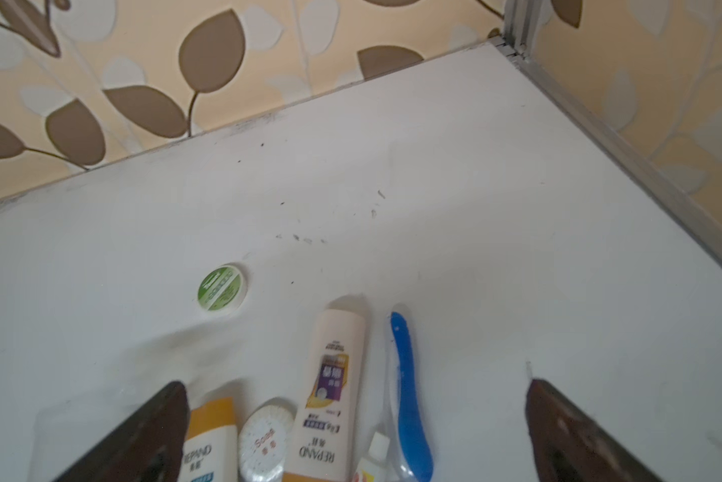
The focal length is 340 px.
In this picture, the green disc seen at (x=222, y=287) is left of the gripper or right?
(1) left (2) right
(1)
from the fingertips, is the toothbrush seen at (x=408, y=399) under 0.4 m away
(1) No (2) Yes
(2)
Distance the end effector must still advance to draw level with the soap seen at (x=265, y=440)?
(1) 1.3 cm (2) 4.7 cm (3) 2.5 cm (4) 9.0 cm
(4)
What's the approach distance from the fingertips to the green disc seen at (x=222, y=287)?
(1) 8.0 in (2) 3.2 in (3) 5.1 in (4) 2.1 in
(1)
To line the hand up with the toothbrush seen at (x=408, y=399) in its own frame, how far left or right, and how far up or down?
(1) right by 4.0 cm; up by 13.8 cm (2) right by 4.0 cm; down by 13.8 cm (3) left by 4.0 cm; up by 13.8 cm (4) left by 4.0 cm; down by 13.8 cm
(2)
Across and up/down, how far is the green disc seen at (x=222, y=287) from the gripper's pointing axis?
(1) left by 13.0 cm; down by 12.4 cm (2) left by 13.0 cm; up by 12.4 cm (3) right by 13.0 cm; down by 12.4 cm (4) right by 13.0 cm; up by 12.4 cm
(1)
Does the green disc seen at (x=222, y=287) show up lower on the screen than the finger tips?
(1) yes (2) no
(2)
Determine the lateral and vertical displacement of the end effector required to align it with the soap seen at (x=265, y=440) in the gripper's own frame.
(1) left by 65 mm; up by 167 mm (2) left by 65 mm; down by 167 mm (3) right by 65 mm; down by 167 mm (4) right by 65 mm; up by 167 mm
(2)
